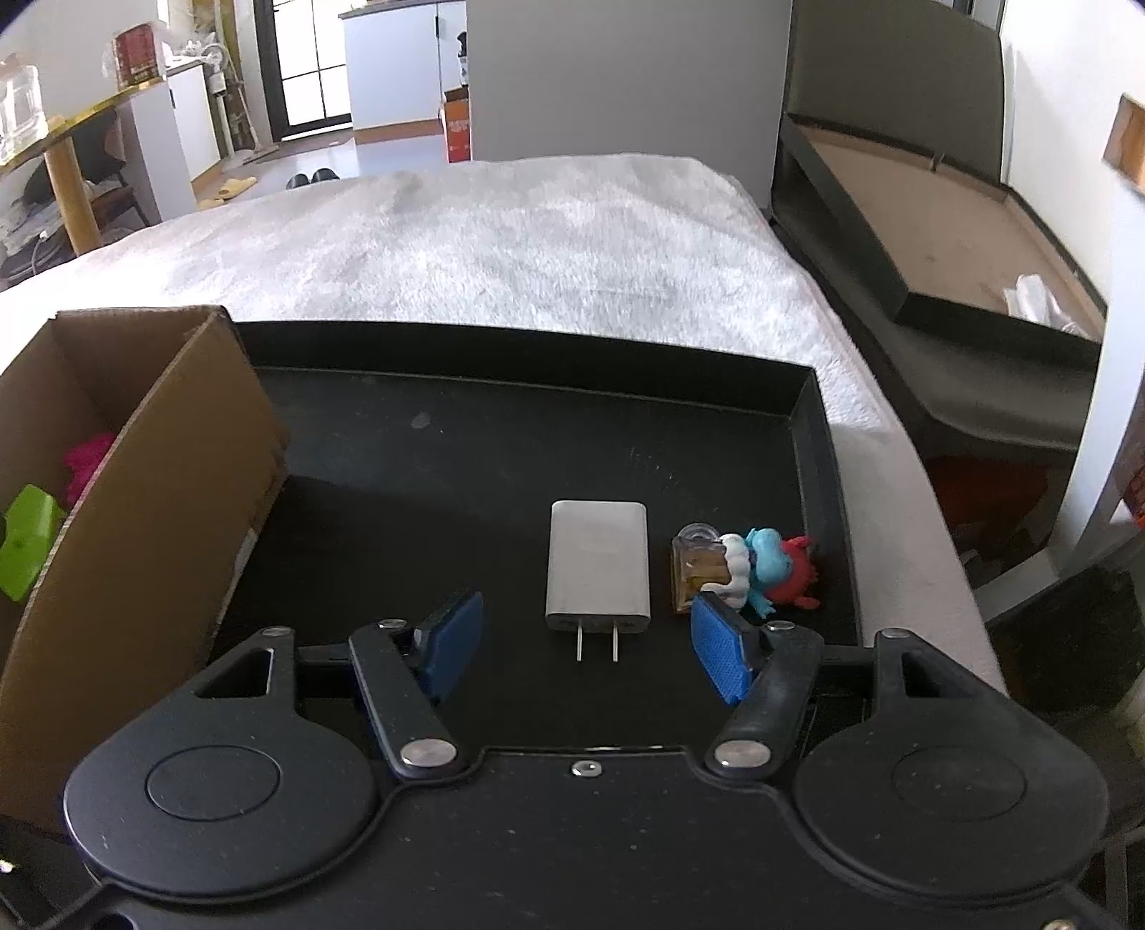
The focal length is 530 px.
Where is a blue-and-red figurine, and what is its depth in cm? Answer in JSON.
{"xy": [777, 566], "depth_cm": 17.1}
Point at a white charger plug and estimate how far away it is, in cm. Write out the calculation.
Position in the image: (598, 566)
Edges: (598, 501), (598, 632)
Size in pixels = 632 - 501 = 131 px
Physical size ≈ 4.6 cm
Distance from the camera = focal length · physical size / size in pixels = 530 · 4.6 / 131 = 18.6 cm
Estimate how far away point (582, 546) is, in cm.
18.0
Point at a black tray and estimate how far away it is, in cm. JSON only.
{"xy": [537, 458], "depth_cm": 22.6}
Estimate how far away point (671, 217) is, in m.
0.390
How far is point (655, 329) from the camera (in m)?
0.304
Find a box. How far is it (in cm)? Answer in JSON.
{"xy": [144, 458], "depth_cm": 11.9}
